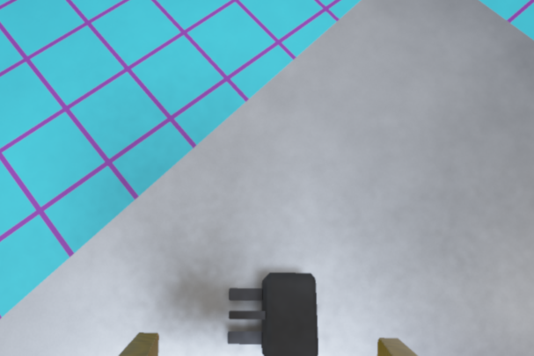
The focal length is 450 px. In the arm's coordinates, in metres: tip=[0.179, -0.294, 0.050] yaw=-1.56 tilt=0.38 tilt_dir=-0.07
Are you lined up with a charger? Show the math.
Charger: pixel (281, 315)
Going straight down, the gripper lands at: (248, 339)
Offset right in the image ≈ 0.014 m
Offset up in the image ≈ 0.013 m
Image right, in the arm's axes = (cos(yaw), sin(yaw)) = (cos(-1.56), sin(-1.56)) = (0.011, -1.000)
Image up, in the arm's axes = (-sin(yaw), cos(yaw)) = (1.000, 0.011)
Move = offset right · image right + offset up · image up = 0.014 · (0.011, -1.000) + 0.013 · (1.000, 0.011) = (0.013, -0.014) m
Target = tip + move = (0.179, -0.294) + (0.013, -0.014) = (0.192, -0.308) m
Distance to move = √(0.013² + (-0.014)²) = 0.019 m
Lined up (within 0.02 m)? 0.019 < 0.02, so yes
